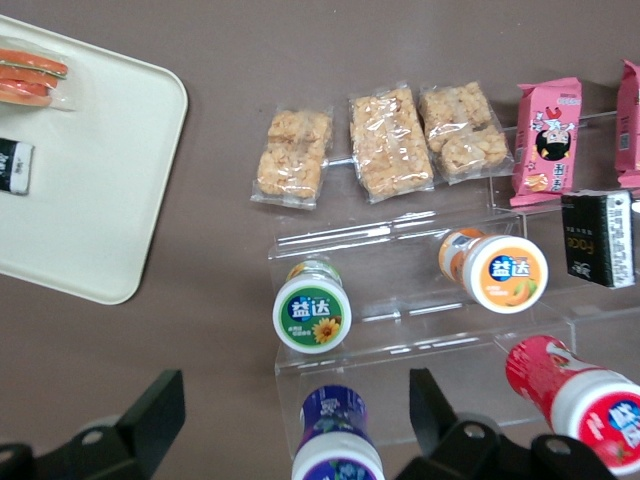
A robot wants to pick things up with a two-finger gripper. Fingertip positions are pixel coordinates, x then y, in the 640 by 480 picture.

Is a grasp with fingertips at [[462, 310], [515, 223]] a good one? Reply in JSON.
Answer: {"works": true}

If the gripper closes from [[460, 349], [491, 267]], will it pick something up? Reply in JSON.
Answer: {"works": false, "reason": "finger_hits_object"}

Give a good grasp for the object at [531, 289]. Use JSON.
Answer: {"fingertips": [[472, 313], [510, 222]]}

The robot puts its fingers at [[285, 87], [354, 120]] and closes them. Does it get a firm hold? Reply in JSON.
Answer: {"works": false, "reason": "slips"}

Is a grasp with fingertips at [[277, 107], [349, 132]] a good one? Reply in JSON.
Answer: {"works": false, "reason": "slips"}

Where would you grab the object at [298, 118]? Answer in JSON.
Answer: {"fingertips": [[254, 161], [334, 174]]}

